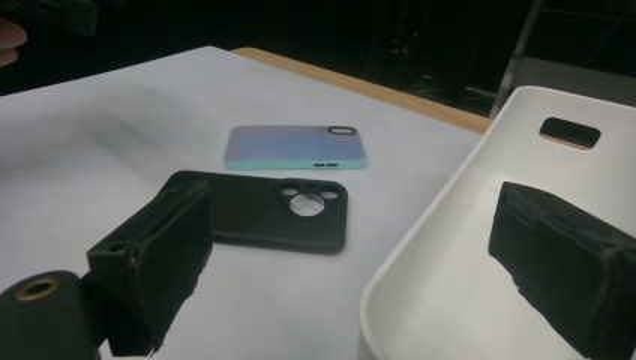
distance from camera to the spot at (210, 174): 302 millimeters
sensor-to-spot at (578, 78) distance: 1355 millimeters
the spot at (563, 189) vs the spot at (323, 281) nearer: the spot at (323, 281)
